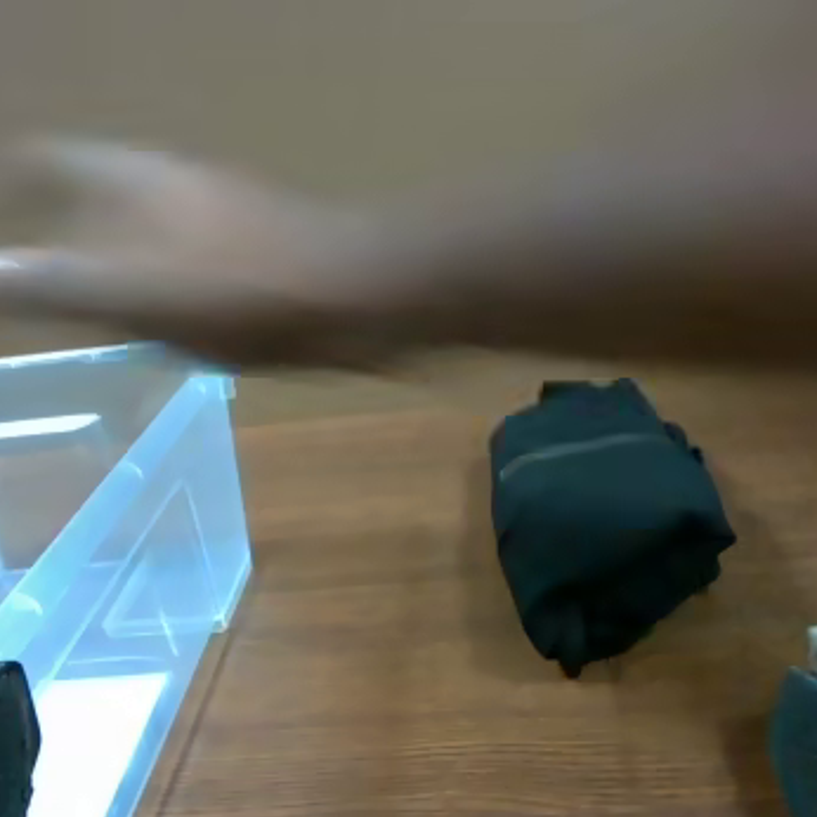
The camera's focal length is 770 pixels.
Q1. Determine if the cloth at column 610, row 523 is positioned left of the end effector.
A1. No.

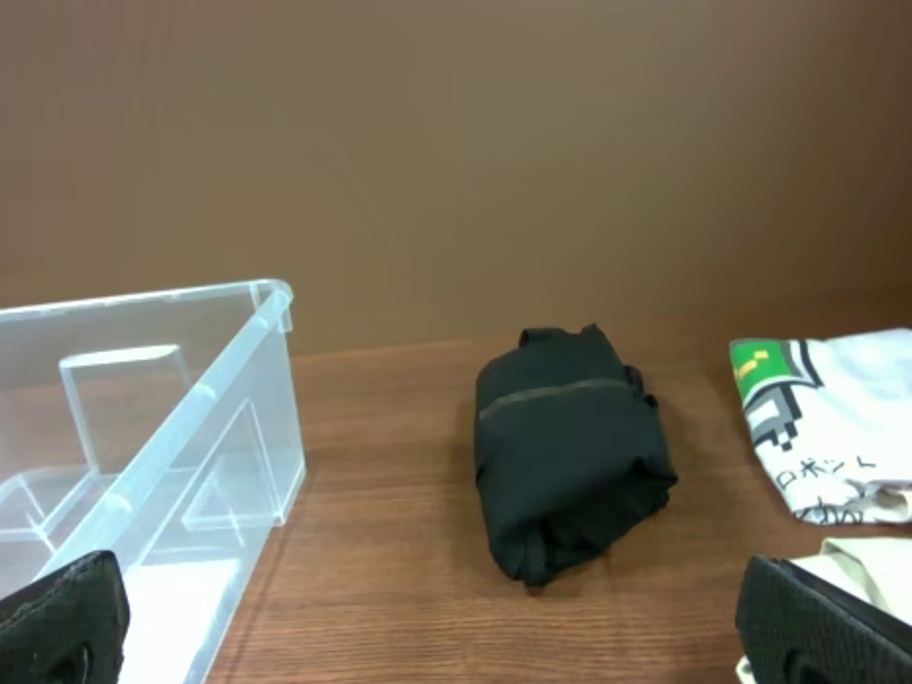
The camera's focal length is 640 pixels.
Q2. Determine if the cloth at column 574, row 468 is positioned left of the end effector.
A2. No.

